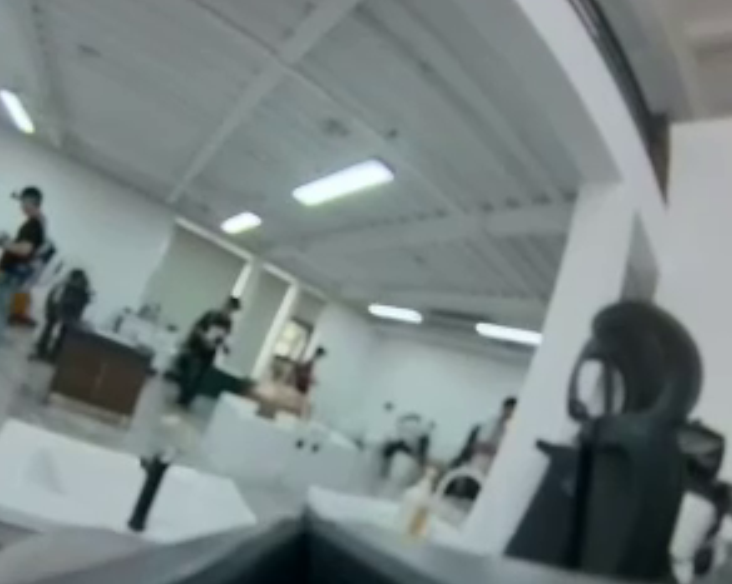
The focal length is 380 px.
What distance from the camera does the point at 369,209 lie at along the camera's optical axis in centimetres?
390.4

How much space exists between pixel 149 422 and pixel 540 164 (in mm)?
3905

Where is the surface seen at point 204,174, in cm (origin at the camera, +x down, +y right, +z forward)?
(-148.5, -192.7, 428.5)

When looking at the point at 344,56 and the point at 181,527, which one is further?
the point at 344,56

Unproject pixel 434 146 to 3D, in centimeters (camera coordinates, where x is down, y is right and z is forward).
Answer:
(-101.3, 49.3, 261.3)

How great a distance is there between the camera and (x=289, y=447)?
10.729ft

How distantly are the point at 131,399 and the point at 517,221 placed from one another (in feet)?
11.324

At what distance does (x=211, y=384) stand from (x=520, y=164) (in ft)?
14.720

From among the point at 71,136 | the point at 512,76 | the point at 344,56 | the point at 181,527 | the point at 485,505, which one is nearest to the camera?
the point at 181,527

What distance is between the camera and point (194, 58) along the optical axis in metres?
2.336

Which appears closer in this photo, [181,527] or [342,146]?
[181,527]

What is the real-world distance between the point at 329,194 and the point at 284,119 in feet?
2.289

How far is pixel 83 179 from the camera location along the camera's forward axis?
3.944 m

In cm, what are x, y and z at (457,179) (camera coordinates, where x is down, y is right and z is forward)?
(-85.8, 70.3, 287.6)

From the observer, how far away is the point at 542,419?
157.5 centimetres

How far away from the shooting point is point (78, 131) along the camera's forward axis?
3786 millimetres

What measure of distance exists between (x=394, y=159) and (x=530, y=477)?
2.128 meters

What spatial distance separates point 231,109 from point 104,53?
1.202m

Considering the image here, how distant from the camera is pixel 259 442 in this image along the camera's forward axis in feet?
10.172

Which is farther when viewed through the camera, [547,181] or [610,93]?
[547,181]

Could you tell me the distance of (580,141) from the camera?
66.67 inches

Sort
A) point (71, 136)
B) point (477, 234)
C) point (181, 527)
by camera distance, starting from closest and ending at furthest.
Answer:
point (181, 527), point (477, 234), point (71, 136)

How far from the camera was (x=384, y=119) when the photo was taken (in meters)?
2.511
